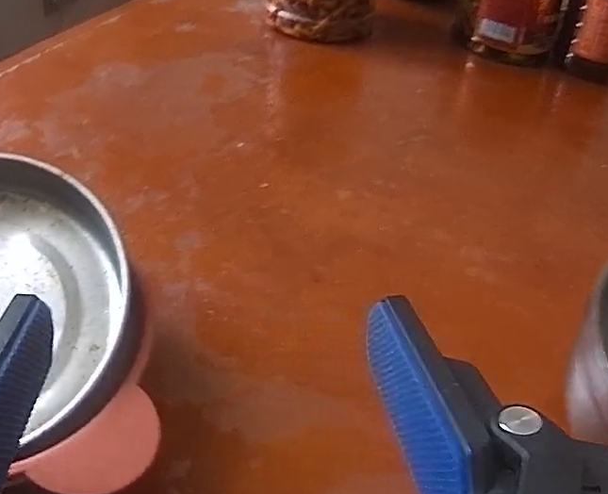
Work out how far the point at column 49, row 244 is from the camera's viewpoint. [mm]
That's 223 mm.
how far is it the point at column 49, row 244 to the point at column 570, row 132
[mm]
Somewhere around 354 mm.
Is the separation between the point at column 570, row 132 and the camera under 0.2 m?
no
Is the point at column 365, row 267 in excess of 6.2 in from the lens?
yes
